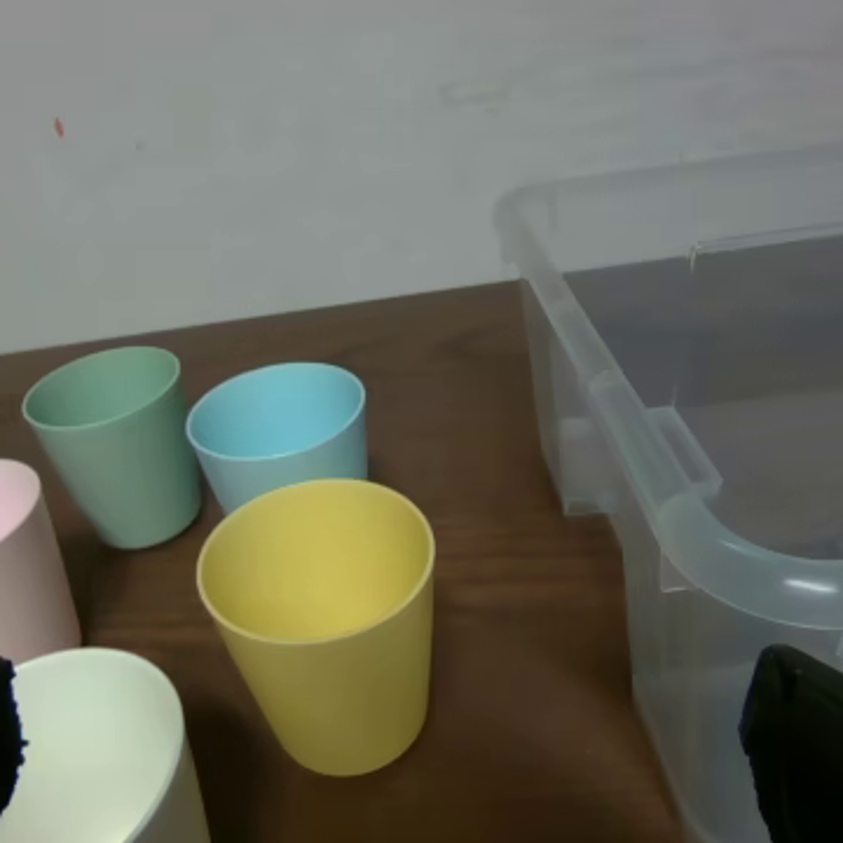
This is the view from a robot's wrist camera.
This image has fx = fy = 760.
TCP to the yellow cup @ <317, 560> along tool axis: 16.2 cm.
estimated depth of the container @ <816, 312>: 39.6 cm.
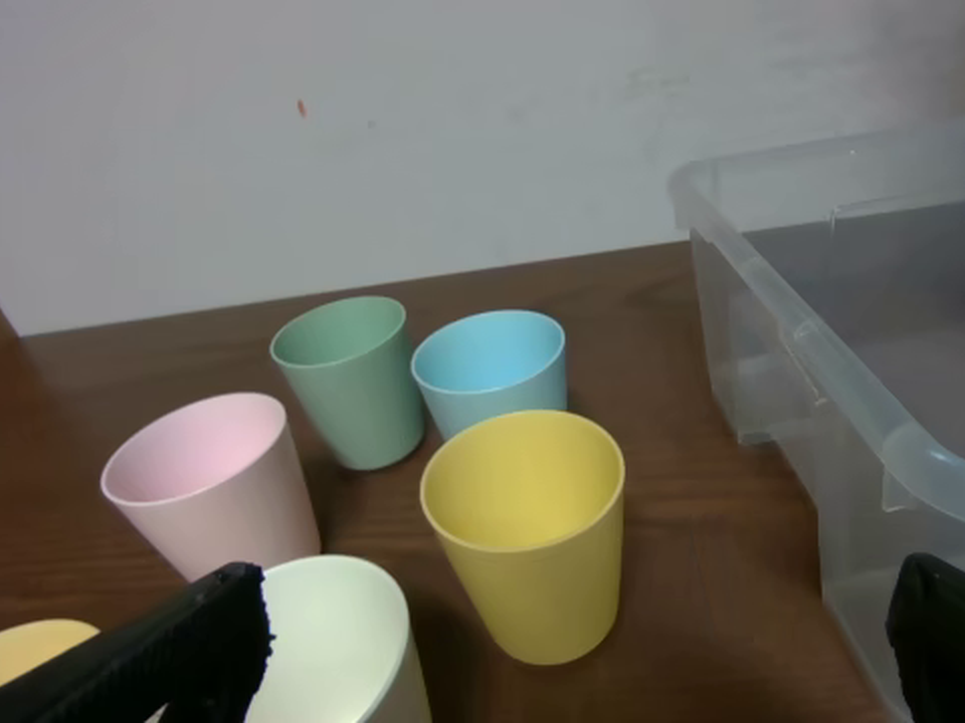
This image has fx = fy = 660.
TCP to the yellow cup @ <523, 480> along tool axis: 16.3 cm.
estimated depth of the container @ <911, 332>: 41.7 cm.
